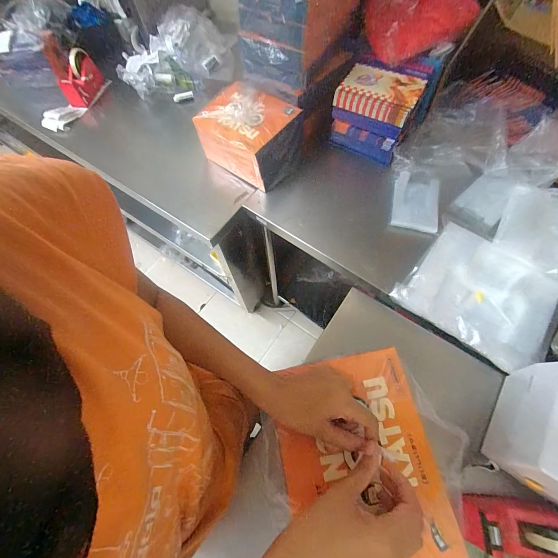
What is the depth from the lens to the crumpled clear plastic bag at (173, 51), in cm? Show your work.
Opposite edges: (211, 20), (141, 99)
Real size across the view ≈ 32.1 cm
Size in the image = sqrt((211 - 141)^2 + (99 - 20)^2) = 106 px
Focal length ≈ 290 px
Distance = focal length * real size / size in the image = 290 * 32.1 / 106 = 87.8 cm
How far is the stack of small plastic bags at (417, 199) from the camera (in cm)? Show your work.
Opposite edges: (409, 172), (409, 230)
Real size across the view ≈ 14.1 cm
Size in the image = 230 - 172 = 58 px
Distance = focal length * real size / size in the image = 290 * 14.1 / 58 = 70.5 cm
